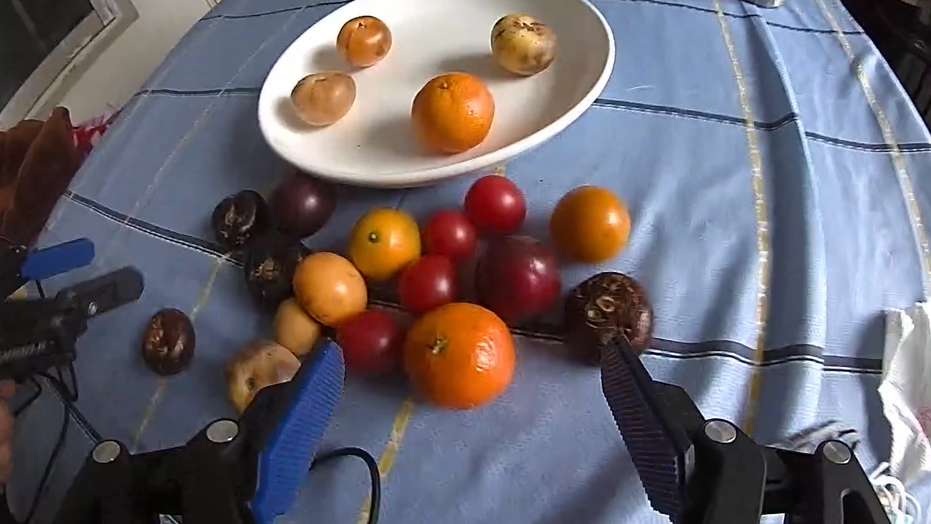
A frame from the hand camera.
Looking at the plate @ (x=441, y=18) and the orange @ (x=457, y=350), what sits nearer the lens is the orange.
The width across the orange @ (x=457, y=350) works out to 0.044 m.
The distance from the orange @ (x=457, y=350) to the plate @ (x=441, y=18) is 0.305 m.
